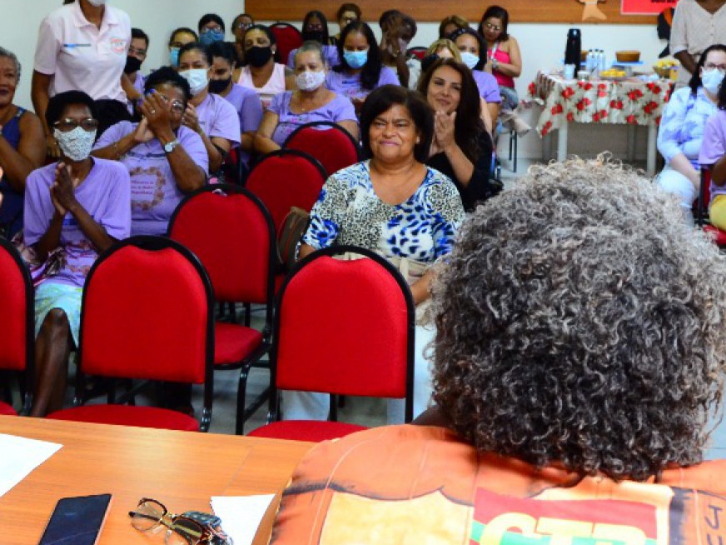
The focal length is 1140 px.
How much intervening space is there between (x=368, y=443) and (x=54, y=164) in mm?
3502

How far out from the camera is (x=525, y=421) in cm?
114

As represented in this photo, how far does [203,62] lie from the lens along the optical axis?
20.8ft

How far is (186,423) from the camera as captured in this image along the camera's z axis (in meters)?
3.08

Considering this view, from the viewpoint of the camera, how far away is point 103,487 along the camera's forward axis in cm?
195

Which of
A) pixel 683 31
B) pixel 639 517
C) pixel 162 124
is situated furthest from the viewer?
pixel 683 31

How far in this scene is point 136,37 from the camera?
8.28m

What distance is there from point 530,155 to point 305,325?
8965mm

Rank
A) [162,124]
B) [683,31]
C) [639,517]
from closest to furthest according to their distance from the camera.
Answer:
[639,517] < [162,124] < [683,31]

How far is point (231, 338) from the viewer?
391 centimetres

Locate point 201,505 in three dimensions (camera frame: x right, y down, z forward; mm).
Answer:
(-268, 382, 1891)

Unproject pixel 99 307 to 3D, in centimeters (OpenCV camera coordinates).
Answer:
(-77, 10, 331)

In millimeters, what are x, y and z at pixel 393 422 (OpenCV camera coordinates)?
(87, 439, 3418)

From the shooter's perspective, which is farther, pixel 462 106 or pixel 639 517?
pixel 462 106

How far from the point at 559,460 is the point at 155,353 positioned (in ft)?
7.46

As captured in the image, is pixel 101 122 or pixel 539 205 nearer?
pixel 539 205

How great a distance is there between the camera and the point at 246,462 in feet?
6.80

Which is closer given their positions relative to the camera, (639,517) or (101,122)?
(639,517)

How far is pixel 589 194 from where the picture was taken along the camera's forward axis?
120 centimetres

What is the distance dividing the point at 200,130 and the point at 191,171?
62 cm

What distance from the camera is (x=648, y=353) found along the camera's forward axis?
113 cm

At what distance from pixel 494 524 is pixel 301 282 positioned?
80.3 inches

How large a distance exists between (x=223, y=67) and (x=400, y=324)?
14.2 feet
